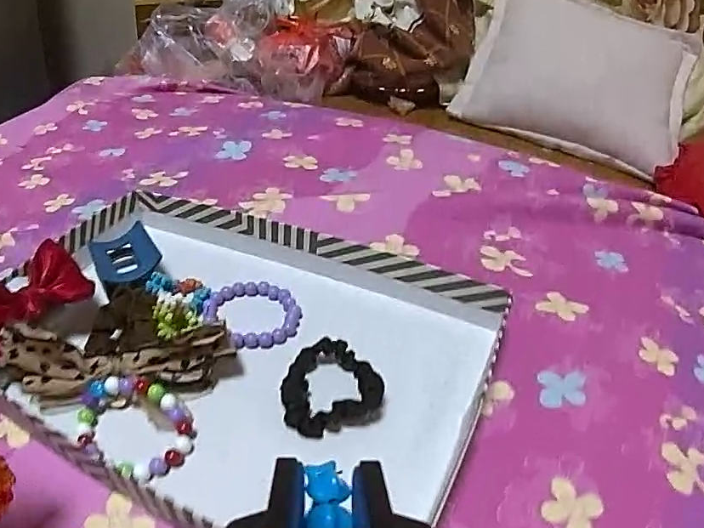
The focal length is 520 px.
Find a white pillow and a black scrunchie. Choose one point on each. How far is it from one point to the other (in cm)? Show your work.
White pillow: at (571, 76), depth ≈ 73.1 cm
Black scrunchie: at (349, 410), depth ≈ 28.3 cm
Difference in the image plane ≈ 64.4 cm
Depth difference = 73.1 - 28.3 = 44.8 cm
Total distance = √(difference in the image plane² + depth difference²) = √(64.4² + 44.8²) = 78.4 cm
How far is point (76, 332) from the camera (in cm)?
34.4
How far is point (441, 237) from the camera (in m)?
0.449
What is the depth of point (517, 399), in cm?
31.1
